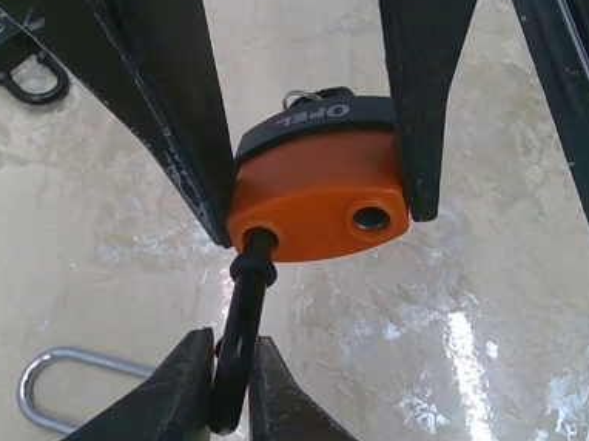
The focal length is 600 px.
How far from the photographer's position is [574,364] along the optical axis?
31.9 cm

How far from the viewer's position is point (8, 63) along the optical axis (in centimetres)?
43.1

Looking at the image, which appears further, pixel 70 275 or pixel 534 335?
pixel 70 275

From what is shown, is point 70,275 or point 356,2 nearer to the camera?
point 70,275

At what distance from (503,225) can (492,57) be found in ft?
0.421

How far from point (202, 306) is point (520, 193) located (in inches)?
7.93

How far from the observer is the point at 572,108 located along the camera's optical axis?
397 mm

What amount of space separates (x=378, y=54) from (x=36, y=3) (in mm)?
357

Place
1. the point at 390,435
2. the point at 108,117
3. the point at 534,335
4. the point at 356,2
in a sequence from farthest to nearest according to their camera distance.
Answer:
the point at 356,2 → the point at 108,117 → the point at 534,335 → the point at 390,435

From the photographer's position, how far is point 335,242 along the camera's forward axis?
14.2 cm

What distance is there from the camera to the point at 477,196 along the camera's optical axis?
36.9 cm

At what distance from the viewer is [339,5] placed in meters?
0.450

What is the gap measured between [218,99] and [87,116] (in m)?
0.299

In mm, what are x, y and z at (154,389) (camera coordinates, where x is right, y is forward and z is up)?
(-24, 103, -30)

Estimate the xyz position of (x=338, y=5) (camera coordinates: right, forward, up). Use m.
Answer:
(0.032, 0.450, 0.157)

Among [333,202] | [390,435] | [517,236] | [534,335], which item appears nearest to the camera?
[333,202]

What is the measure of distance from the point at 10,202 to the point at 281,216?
1.011ft

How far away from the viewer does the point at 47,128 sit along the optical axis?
41.1cm

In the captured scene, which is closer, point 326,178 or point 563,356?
point 326,178

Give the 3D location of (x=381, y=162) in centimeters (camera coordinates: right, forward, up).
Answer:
(2.0, 13.9, 1.3)

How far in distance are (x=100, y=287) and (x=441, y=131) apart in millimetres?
282

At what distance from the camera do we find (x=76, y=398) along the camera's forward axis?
1.058ft

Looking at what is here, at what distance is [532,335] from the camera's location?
1.074 feet
